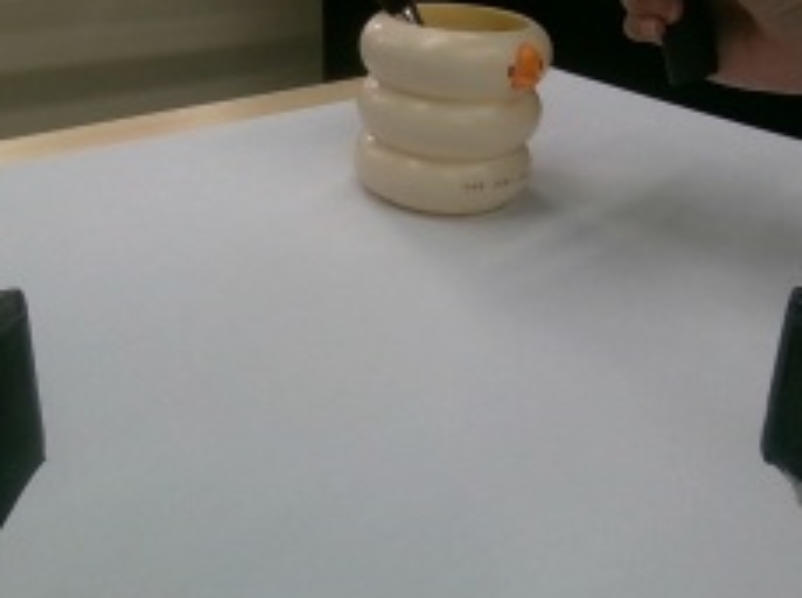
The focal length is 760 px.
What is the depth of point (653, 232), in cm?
41.4
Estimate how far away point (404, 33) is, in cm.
38.5
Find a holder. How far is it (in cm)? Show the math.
Position in the image: (453, 110)
Edges: (358, 103), (539, 114)
Span in pixels = √((539 − 358)² + (114 − 103)²) = 181 px
Actual span ≈ 9.7 cm
Depth = focal length × actual span ÷ span in pixels = 760 × 9.7 ÷ 181 = 40.7 cm
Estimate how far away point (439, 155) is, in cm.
40.1
